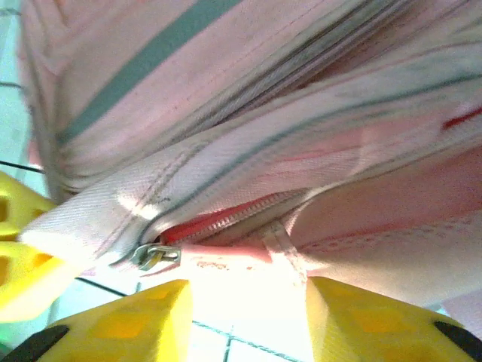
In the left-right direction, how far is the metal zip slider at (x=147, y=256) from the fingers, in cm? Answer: 3.2 centimeters to the left.
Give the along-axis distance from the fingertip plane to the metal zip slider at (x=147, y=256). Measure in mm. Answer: 8 millimeters.
